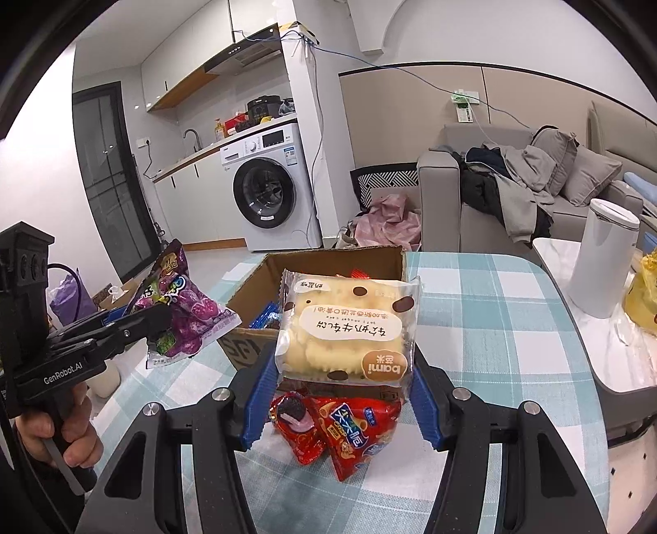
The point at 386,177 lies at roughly 205.9 cm from the camera.
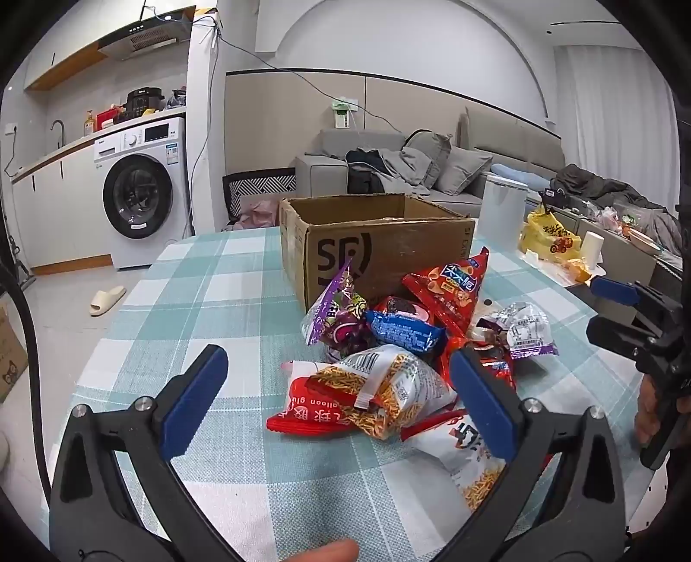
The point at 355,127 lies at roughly 231.6 cm from the camera.
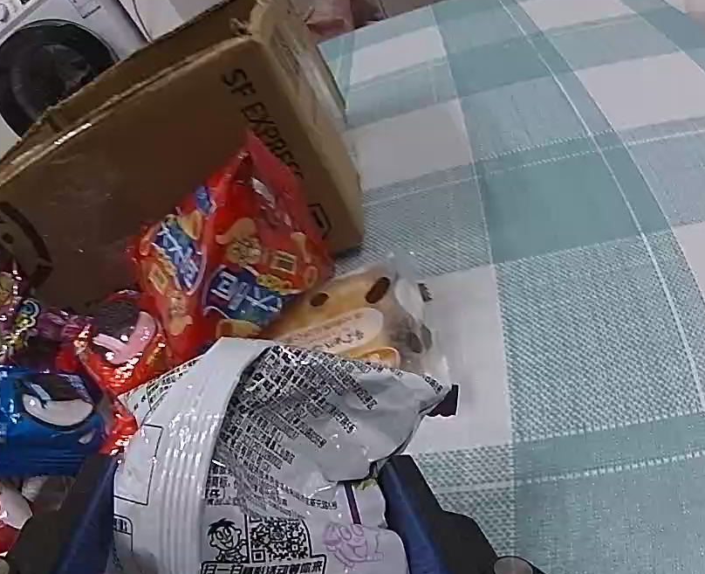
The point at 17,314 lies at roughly 26.6 cm from the camera.
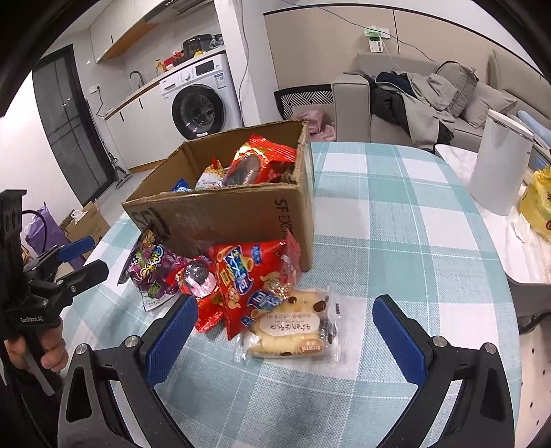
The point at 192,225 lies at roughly 21.6 cm from the camera.
